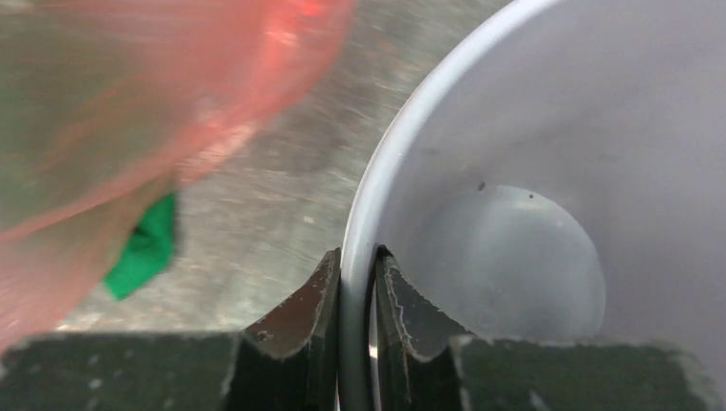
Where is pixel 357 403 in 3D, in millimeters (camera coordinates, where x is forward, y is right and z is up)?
(106, -1, -51)

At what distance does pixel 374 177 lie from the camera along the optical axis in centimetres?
12.0

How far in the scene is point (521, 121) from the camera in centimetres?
18.8

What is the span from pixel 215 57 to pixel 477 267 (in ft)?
1.003

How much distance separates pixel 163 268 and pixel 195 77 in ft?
0.580

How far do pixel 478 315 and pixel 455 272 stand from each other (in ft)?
0.087

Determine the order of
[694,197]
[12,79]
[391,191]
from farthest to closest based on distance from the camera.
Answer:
[12,79] > [694,197] > [391,191]

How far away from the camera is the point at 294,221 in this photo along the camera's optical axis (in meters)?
0.378

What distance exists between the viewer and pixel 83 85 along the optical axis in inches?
14.33

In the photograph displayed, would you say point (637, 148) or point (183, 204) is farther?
point (183, 204)

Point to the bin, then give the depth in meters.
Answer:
(629, 125), 0.190 meters

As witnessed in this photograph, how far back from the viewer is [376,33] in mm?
397

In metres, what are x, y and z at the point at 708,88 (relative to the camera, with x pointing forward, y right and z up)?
(0.166, 0.139, 0.047)

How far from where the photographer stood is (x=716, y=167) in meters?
0.182

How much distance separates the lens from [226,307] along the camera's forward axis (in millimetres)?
367

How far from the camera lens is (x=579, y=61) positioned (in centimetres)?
16.0

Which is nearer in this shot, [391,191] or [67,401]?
[67,401]

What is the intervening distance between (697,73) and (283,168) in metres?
0.299
